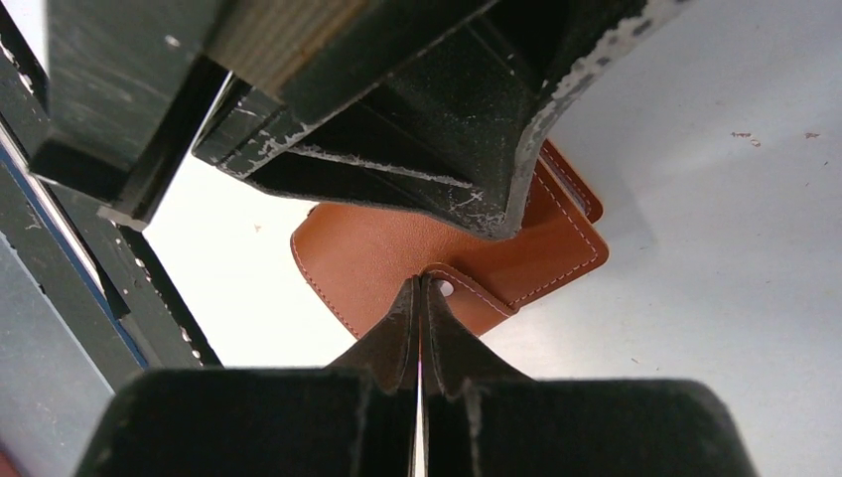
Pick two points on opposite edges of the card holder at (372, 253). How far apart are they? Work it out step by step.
Actual size ≈ 11.3 cm
Opposite edges: (316, 293), (603, 214)
Size in pixels = √((603 − 316)² + (293 − 214)²) = 298 px
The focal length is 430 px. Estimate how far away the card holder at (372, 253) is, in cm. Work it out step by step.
Depth = focal length × actual size ÷ size in pixels = 430 × 11.3 ÷ 298 = 16.3 cm
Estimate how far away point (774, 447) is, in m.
0.158
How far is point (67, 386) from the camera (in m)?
0.360
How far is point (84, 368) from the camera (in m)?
0.334
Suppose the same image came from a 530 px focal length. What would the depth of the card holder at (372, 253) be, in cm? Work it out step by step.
Depth = focal length × actual size ÷ size in pixels = 530 × 11.3 ÷ 298 = 20.1 cm
